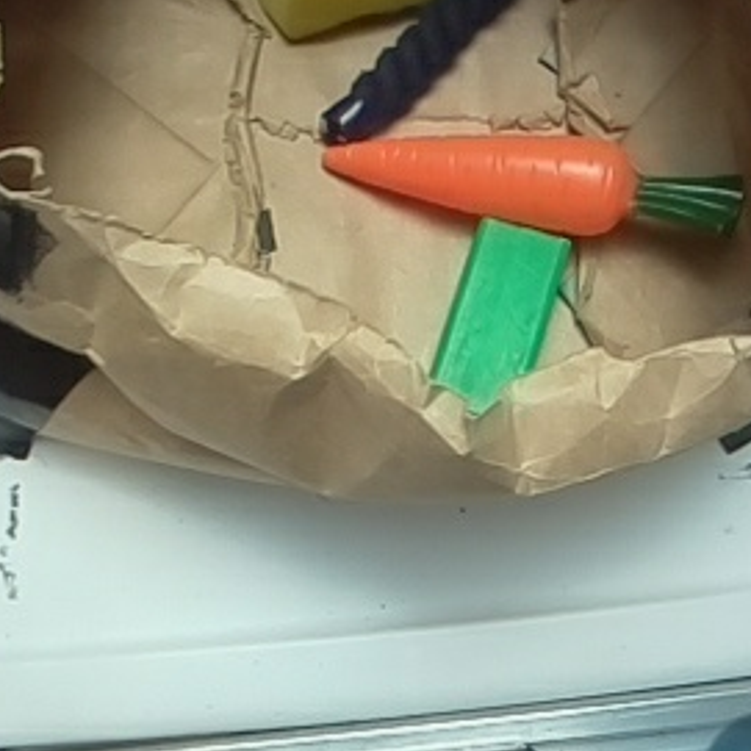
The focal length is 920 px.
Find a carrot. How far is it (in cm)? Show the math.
Position in the image: (555, 184)
Opposite edges: (375, 187), (741, 187)
Size in pixels = 741 - 375 = 366 px
True size: about 11.3 cm
Distance from the camera = focal length * true size / size in pixels = 920 * 11.3 / 366 = 28.4 cm
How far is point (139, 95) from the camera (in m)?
0.306
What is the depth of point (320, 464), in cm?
20.4
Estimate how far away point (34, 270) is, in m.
0.193
